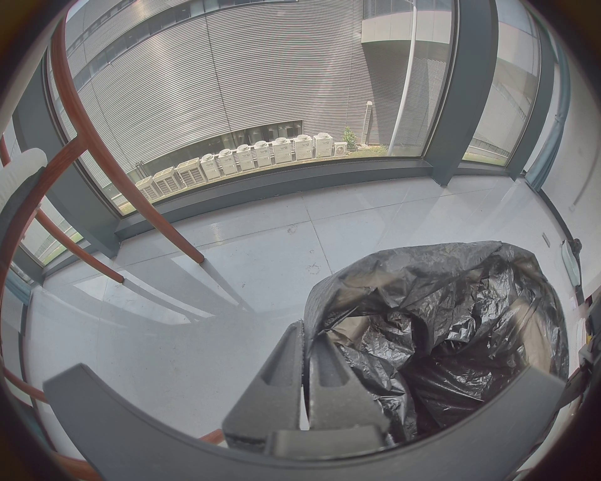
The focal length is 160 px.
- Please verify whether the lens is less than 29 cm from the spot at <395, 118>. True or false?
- False.
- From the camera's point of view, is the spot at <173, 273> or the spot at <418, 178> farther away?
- The spot at <418, 178>.
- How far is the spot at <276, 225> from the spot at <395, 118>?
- 61.9 cm.
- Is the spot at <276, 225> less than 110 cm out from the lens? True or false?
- True.
